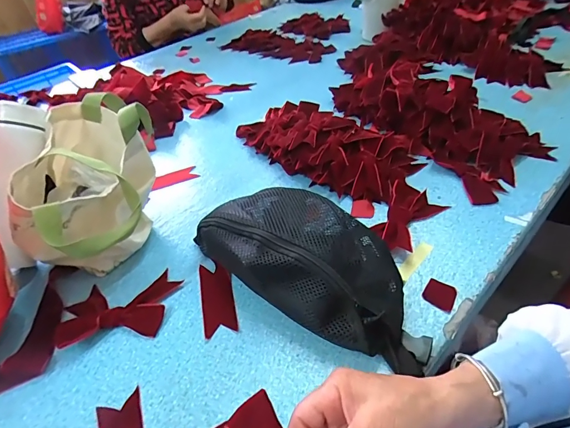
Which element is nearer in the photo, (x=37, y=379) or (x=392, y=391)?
(x=392, y=391)

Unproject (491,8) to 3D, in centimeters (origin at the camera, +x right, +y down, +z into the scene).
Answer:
(56.6, -56.3, 97.7)

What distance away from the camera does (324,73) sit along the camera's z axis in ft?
3.119

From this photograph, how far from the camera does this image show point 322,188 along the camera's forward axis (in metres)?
0.581

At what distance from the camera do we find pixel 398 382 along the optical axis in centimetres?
26.4

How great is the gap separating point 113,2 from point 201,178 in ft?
3.260

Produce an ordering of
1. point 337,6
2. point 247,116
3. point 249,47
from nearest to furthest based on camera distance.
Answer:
point 247,116, point 249,47, point 337,6

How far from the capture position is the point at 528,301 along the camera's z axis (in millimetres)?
1214

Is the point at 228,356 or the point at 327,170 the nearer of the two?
the point at 228,356

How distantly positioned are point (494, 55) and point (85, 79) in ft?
3.505

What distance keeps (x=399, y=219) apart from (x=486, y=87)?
0.459m

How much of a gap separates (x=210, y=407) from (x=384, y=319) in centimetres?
19.1

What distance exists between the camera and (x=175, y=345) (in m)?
0.422

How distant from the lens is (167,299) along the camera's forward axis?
466 mm

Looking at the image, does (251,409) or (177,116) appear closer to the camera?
(251,409)

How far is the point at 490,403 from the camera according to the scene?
26.2 centimetres

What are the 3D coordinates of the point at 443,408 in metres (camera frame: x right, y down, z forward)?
(0.110, 0.133, 0.248)

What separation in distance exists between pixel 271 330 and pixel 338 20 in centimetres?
109.8

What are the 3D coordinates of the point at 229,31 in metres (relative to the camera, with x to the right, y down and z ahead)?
(-0.194, -0.639, 1.302)

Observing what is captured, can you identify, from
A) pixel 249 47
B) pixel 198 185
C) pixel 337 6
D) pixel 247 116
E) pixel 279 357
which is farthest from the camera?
pixel 337 6

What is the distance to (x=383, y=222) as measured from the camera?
509 millimetres

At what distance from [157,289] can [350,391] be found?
0.984ft

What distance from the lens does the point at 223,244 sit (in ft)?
1.441
